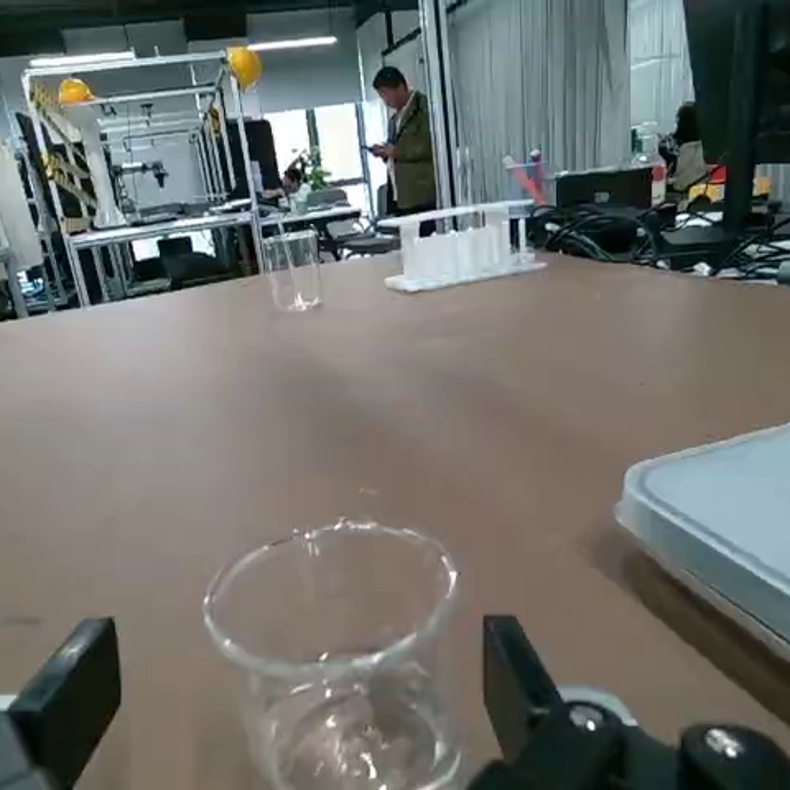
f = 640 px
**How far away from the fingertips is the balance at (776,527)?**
Around 0.153 m, I'd say.

